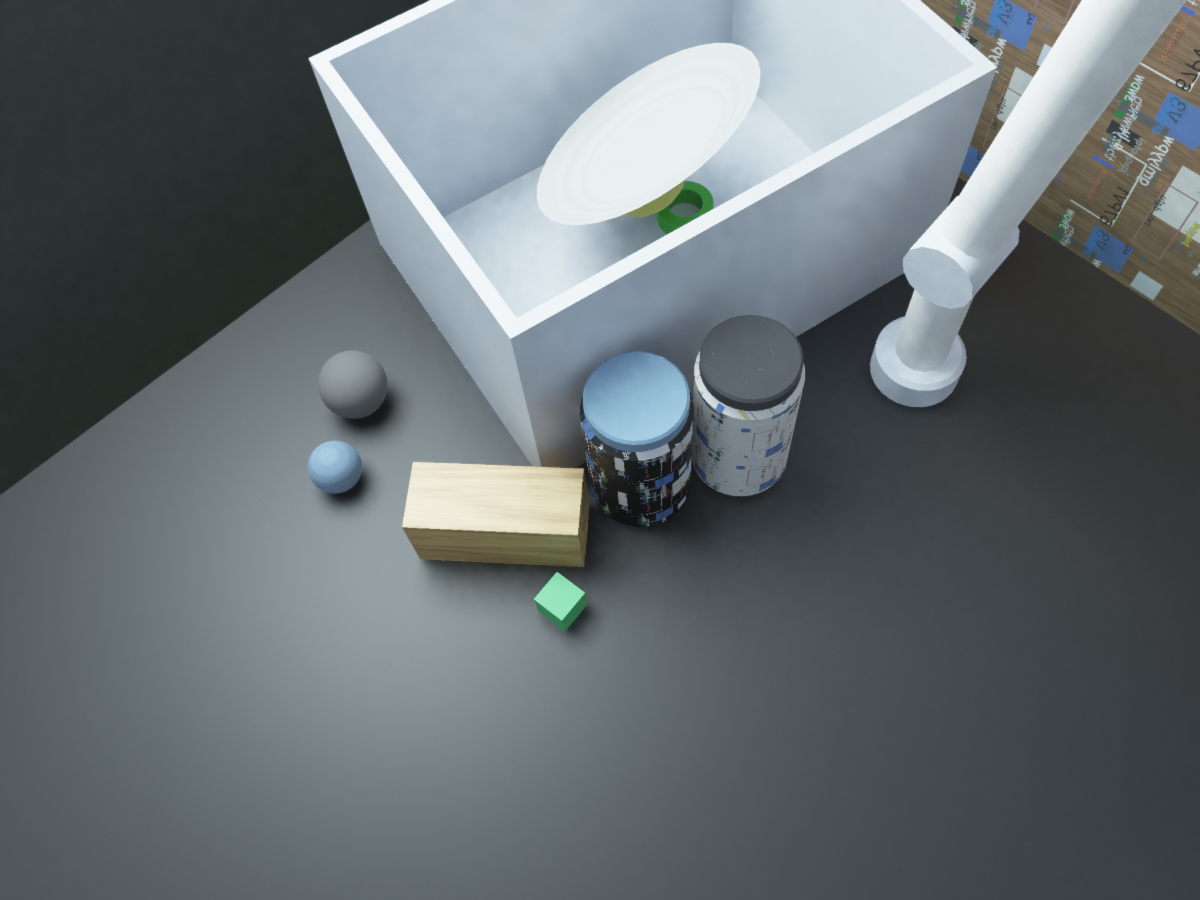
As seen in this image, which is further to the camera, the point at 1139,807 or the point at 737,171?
the point at 737,171

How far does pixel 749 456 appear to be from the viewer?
0.79 m

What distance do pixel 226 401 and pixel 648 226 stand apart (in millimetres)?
406

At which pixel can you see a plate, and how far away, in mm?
(648, 134), 873 mm

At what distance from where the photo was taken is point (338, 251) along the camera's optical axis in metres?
0.99

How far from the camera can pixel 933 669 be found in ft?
2.58

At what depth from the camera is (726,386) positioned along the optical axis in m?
0.73

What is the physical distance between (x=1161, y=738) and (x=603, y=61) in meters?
0.71

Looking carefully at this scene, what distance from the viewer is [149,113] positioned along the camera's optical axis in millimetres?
1081

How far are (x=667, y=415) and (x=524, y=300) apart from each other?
0.888ft

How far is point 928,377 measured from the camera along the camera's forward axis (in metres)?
0.86

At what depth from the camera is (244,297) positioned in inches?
53.11

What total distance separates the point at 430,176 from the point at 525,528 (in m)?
0.35

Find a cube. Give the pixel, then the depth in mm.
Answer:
(560, 601), 799 mm

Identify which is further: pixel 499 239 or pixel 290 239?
pixel 290 239

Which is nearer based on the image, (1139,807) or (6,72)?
(1139,807)

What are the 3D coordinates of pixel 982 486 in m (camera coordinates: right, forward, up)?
(0.304, 0.851, -0.029)

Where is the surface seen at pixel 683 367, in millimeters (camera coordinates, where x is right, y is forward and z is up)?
(66, 847, 65)

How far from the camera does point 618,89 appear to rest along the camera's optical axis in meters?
0.92
